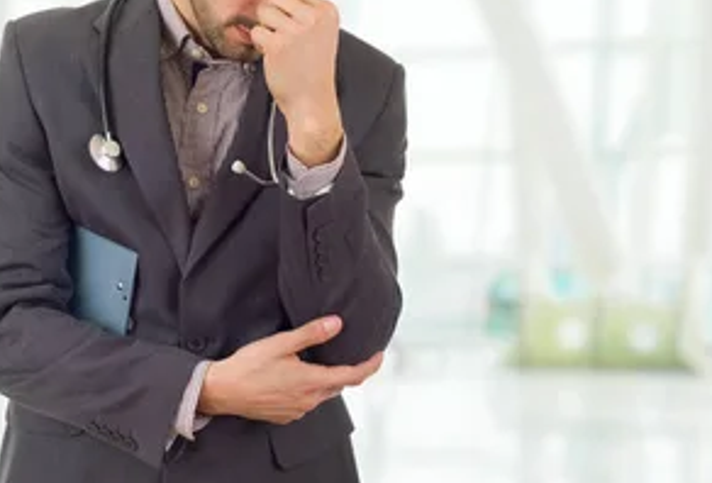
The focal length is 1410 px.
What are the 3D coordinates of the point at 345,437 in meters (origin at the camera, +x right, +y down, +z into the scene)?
(-0.01, 0.20, 1.45)

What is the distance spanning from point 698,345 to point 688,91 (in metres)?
2.22

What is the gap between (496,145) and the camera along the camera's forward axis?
578 inches

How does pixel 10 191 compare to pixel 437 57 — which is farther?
pixel 437 57

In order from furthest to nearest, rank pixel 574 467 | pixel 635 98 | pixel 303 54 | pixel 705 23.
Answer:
1. pixel 635 98
2. pixel 705 23
3. pixel 574 467
4. pixel 303 54

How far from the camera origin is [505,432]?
8093 mm

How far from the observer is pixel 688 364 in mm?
12810

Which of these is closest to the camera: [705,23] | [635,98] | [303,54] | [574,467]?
[303,54]

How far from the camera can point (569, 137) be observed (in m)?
11.6

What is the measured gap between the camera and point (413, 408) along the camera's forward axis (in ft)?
31.4

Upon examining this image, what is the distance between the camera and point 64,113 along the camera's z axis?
4.32 ft

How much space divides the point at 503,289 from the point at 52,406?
46.4 feet

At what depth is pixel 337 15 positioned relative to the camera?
120cm

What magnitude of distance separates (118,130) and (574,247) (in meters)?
11.6

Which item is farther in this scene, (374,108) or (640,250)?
(640,250)

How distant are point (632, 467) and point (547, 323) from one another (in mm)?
6525

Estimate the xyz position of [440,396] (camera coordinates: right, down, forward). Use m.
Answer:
(0.63, 1.16, 10.66)

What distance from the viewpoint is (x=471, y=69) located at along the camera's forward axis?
14658 mm

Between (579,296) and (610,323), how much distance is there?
14.5 inches

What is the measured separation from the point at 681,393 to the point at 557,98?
8.11 ft

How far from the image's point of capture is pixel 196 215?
4.34 feet

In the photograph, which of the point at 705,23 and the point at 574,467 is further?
the point at 705,23

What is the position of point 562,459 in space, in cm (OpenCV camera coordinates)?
(99, 105, 691)
